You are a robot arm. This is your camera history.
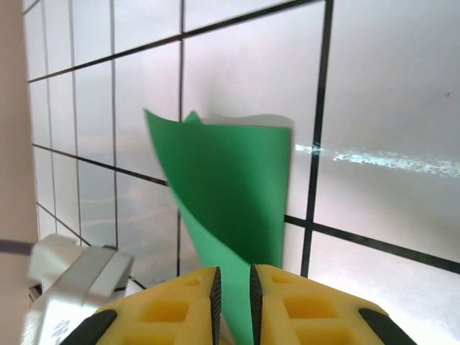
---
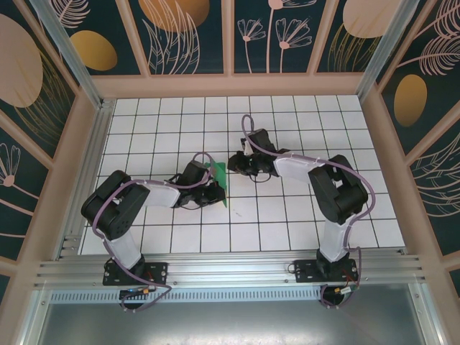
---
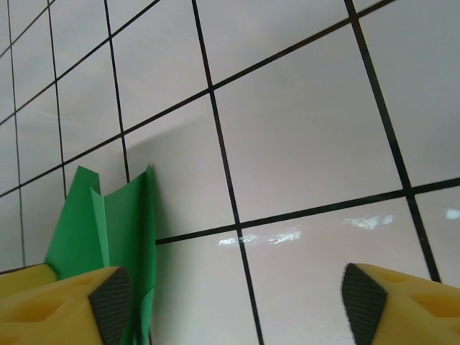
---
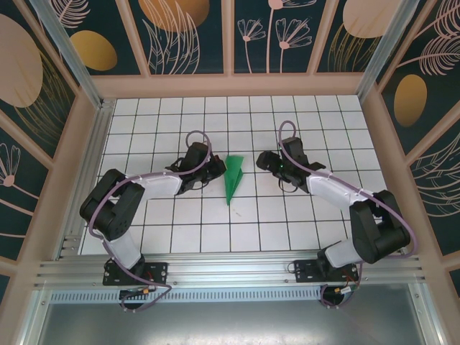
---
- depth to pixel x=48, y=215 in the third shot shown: 31 centimetres
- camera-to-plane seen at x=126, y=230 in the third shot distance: 20 centimetres
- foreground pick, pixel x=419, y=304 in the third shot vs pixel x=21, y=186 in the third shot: pixel x=419, y=304 in the third shot
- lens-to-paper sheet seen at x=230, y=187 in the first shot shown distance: 16 centimetres
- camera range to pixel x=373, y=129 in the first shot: 11 centimetres
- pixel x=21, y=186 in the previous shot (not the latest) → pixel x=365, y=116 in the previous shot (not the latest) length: 39 centimetres
